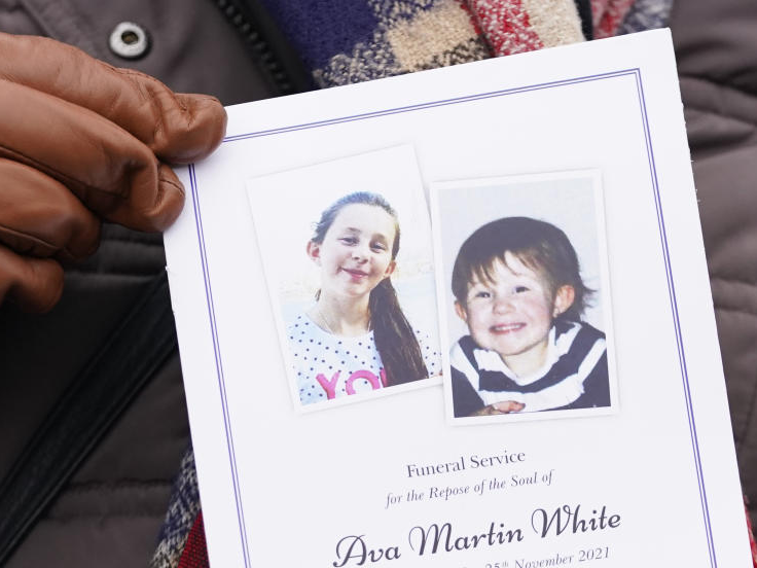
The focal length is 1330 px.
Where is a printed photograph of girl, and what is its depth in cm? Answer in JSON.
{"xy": [351, 275], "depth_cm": 38.0}
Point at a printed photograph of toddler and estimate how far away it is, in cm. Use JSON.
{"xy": [526, 295], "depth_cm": 38.1}
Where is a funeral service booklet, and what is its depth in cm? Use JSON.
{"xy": [466, 439], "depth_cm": 37.8}
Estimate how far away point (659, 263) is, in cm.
38.2
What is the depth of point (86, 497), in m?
0.46
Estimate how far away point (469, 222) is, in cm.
38.1
